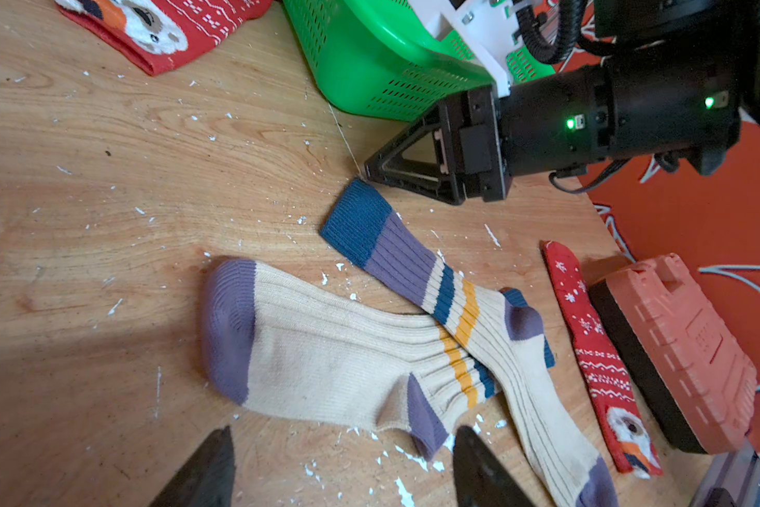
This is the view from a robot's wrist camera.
Query: Knock the red snowflake sock at (607, 378) into the cream sock at (310, 356): which way does the cream sock at (310, 356) go on camera, left or right?
Result: left
Query: Suppose the picture is mirrored top-to-bottom. Is the cream sock at (310, 356) then to the right or left of the red snowflake sock at (607, 378)?
Result: left
Query: Suppose the lens is sharp at the distance of the cream sock at (310, 356). Is the red snowflake sock at (607, 378) blurry from being behind the focus or in front of the focus?
Result: behind the focus
